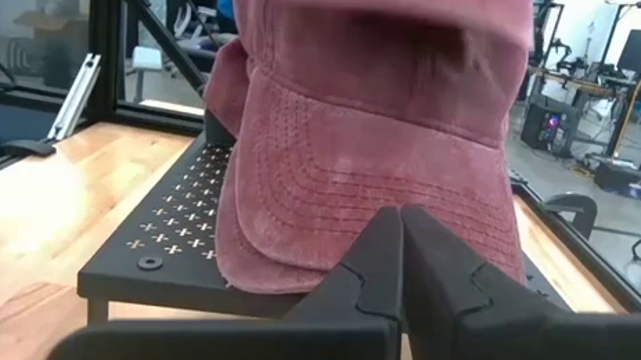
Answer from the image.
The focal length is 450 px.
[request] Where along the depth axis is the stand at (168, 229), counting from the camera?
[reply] 20.9 cm
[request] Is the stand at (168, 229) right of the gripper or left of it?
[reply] Left
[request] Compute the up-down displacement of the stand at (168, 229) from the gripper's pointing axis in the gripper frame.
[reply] 5.3 cm down
